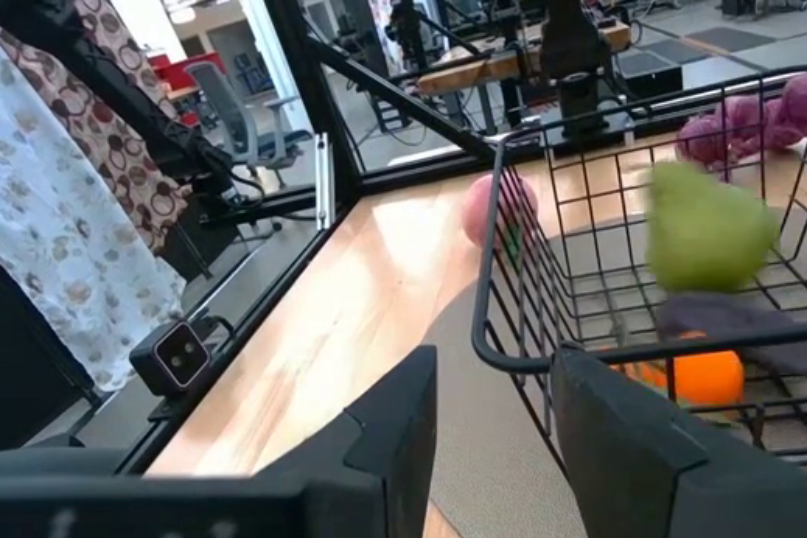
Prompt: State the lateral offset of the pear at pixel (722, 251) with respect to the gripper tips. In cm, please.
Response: right: 15.0 centimetres

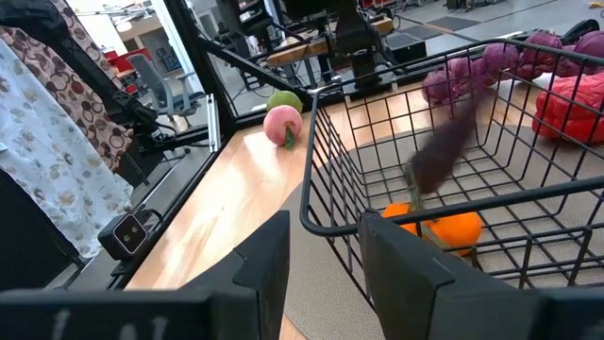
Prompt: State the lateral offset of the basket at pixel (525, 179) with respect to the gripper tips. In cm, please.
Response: right: 22.9 centimetres

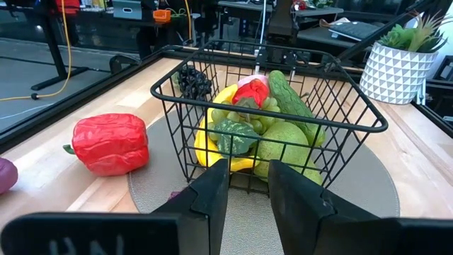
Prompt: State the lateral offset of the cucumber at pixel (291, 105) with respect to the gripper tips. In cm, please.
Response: right: 7.9 centimetres

